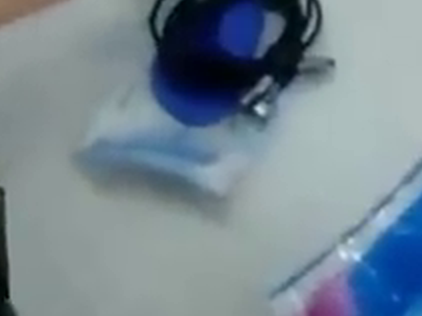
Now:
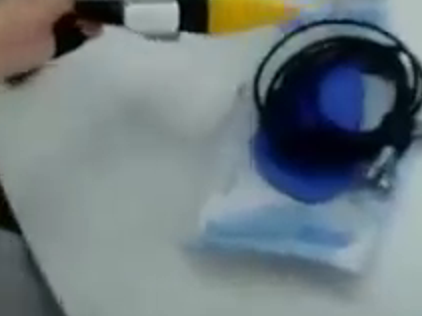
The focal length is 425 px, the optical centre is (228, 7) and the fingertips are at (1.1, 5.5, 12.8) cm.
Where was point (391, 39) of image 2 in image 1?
out of view
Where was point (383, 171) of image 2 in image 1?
[260, 98]
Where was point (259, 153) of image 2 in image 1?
[153, 76]
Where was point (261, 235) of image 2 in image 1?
[141, 150]
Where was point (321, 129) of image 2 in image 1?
[212, 56]
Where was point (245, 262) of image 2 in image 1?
[126, 176]
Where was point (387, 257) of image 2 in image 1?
[258, 184]
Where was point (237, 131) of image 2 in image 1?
[138, 56]
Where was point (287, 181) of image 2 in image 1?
[173, 102]
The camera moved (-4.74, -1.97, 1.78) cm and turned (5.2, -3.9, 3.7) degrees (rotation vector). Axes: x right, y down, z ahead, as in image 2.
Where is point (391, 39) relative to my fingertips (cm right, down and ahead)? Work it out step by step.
Same point in image 1: out of view, so can't triangulate
Depth by eye: about 27.8 cm
Right of the camera: about 11.2 cm
Down from the camera: about 2.2 cm
From the fingertips = (right, down, depth) - fingertips = (11.2, 2.2, 27.8) - (1.1, 5.5, 12.8) = (10.1, -3.3, 15.0) cm
Between the fingers? no
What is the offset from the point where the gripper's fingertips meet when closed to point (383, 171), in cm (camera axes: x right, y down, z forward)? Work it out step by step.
Same point in image 1: (260, 98)
Lens distortion: too large to triangulate
Depth by eye: about 21.2 cm
Right of the camera: about 8.5 cm
Down from the camera: about 9.0 cm
From the fingertips = (right, down, depth) - fingertips = (8.5, 9.0, 21.2) - (1.1, 5.5, 12.8) = (7.4, 3.5, 8.4) cm
Between the fingers? no
